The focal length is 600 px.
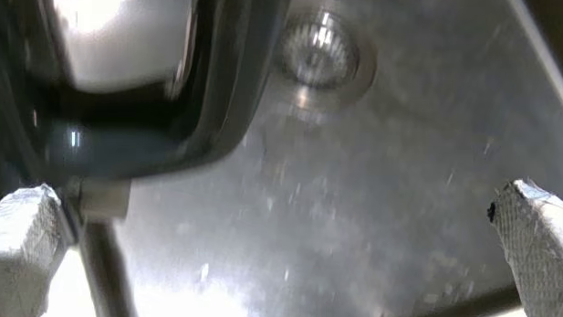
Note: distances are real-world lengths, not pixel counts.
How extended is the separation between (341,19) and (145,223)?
29.1 cm

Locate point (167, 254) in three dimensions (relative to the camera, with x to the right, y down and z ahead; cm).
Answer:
(-9.1, 7.7, 46.2)

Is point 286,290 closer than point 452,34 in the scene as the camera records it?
Yes

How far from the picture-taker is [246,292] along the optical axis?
468mm

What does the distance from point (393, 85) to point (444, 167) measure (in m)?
0.094

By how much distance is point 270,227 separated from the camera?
50.3 cm

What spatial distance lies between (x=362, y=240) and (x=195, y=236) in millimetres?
147

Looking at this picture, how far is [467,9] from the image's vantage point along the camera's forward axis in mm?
656

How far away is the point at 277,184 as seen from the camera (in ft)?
1.715

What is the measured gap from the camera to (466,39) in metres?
0.640

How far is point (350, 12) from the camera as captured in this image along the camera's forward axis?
621mm

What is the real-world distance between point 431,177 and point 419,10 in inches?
7.28

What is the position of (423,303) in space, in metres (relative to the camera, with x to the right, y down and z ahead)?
(0.120, 0.124, 0.502)

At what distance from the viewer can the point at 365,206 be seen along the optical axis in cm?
53.6

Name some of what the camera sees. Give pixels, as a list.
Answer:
- kettle handle (224, 35)

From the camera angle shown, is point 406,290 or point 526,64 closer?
point 406,290

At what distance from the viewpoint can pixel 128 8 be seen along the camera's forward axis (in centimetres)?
54.0

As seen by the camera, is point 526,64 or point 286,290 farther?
point 526,64
